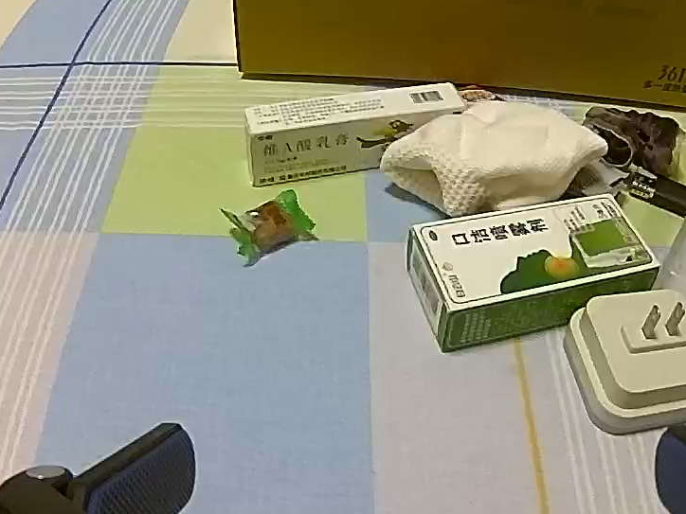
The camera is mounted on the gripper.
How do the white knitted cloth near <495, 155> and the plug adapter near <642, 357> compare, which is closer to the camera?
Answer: the plug adapter
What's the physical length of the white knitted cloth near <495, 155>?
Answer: 0.121m
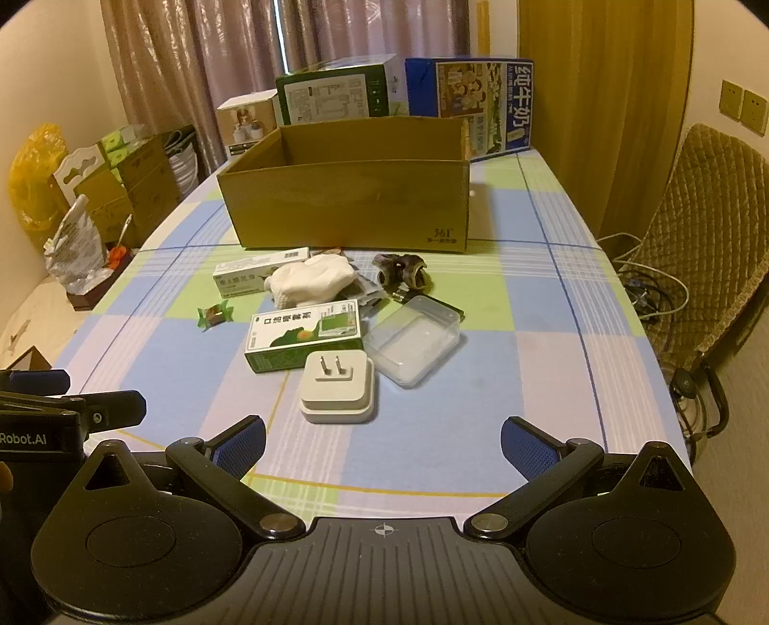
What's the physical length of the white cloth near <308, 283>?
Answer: 0.091m
